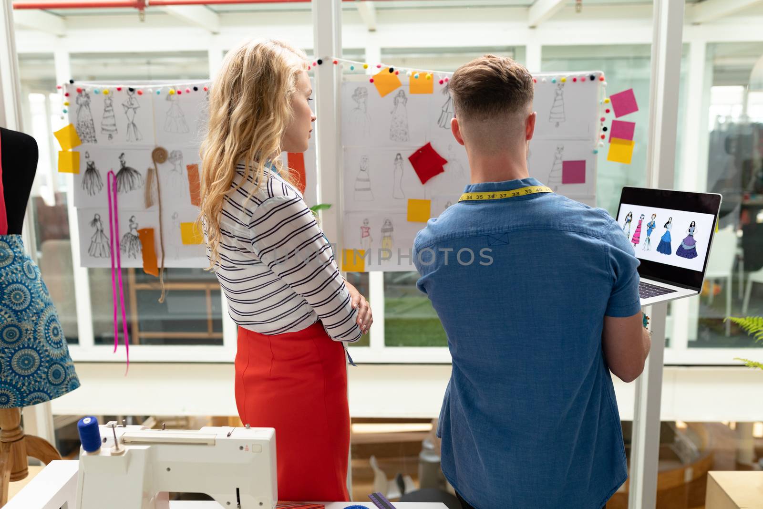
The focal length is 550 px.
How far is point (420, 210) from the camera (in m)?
1.925
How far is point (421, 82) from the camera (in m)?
1.871
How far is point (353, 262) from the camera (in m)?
1.976
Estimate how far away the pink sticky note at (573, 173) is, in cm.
187.2
